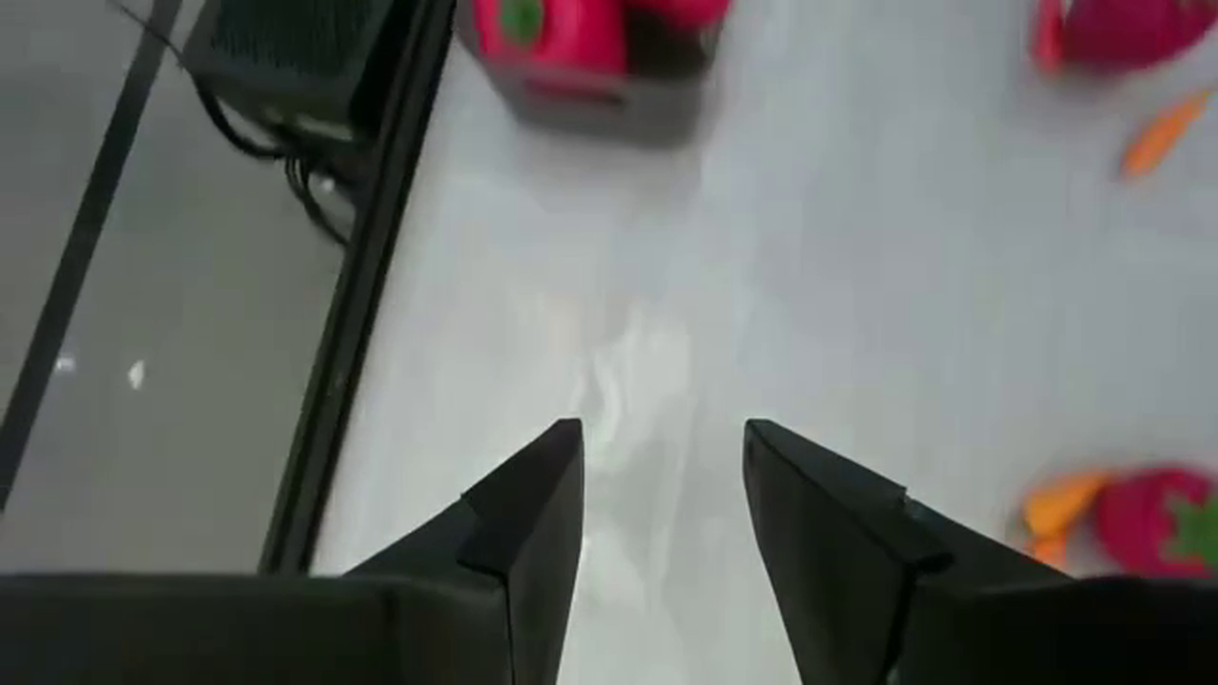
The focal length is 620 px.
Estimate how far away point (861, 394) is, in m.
0.339
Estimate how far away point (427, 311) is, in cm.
36.9
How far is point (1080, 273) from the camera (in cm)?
33.9
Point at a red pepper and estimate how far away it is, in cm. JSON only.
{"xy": [564, 35], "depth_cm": 31.3}
